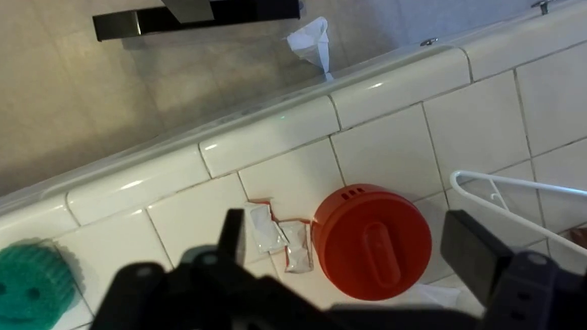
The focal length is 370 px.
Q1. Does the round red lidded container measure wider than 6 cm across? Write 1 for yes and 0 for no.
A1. 1

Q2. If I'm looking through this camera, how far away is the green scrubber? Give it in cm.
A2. 38.2 cm

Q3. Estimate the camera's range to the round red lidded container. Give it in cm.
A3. 37.7 cm

